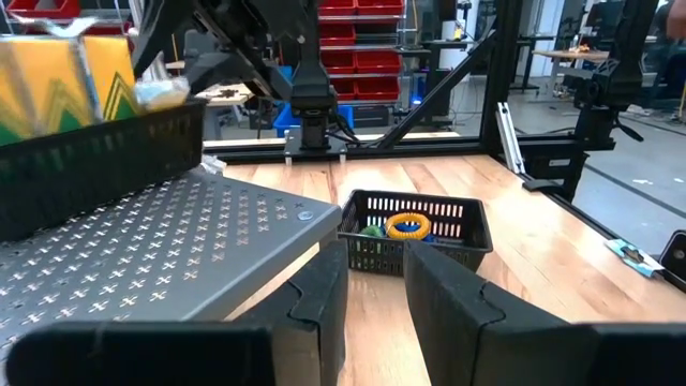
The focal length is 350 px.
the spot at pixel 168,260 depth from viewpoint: 17.3 cm
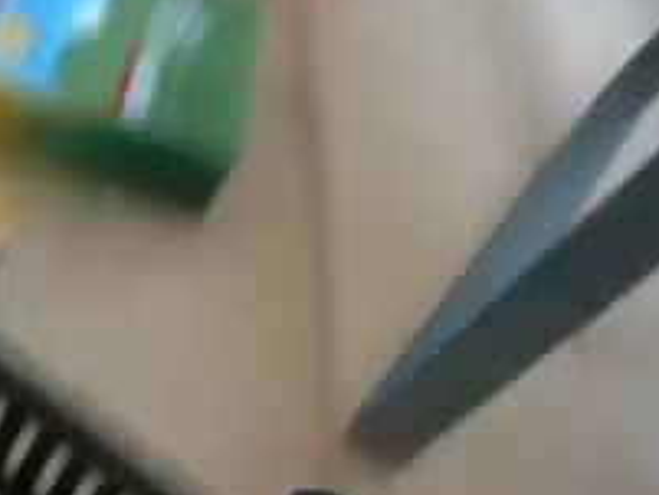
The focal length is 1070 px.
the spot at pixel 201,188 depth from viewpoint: 27.7 cm
